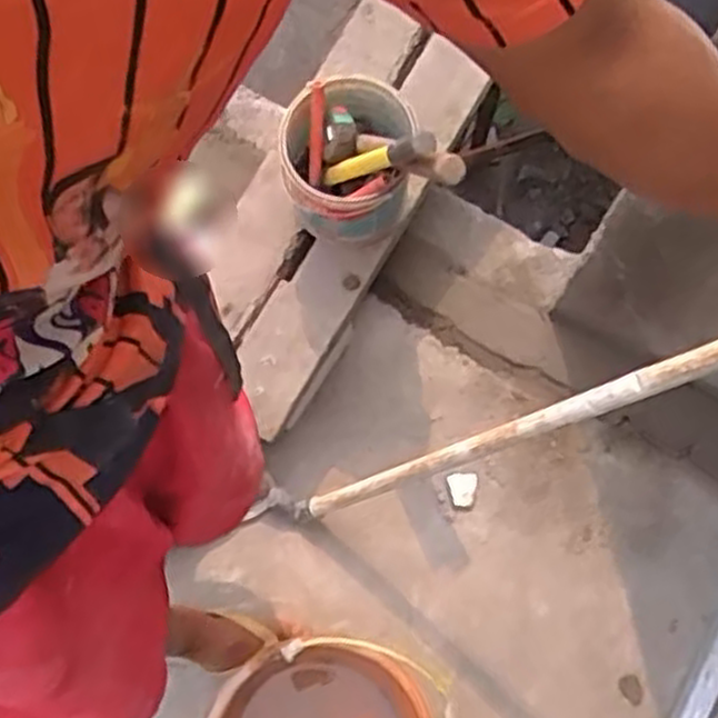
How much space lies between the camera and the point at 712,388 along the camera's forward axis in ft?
4.516

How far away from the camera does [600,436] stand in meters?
1.397

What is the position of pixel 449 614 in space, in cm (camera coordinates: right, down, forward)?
(13.6, 38.5, 131.9)

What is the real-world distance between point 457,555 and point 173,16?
3.901 feet

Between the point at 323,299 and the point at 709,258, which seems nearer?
the point at 709,258

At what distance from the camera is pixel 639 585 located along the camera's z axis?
4.319 feet

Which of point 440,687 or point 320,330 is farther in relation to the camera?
point 320,330

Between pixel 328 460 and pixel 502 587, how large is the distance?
0.327 metres

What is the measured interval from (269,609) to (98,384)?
0.876 metres

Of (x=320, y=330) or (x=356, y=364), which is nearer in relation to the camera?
(x=320, y=330)

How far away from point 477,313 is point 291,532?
0.488m

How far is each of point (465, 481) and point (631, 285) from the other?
39.8 cm

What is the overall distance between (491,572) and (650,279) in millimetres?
499

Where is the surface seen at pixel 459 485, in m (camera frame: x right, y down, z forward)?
(0.159, 0.200, 1.380)

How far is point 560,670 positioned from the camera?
1.280 metres

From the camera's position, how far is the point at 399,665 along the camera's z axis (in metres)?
1.105

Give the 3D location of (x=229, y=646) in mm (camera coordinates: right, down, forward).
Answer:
(-187, 413, 1247)

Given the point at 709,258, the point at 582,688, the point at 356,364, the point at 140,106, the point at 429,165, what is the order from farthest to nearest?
the point at 356,364, the point at 582,688, the point at 709,258, the point at 429,165, the point at 140,106

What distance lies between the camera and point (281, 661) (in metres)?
1.092

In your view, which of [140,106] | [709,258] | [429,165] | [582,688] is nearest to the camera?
[140,106]

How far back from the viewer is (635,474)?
4.477 ft

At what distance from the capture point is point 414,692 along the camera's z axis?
1102 millimetres

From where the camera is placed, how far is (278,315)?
50.89 inches
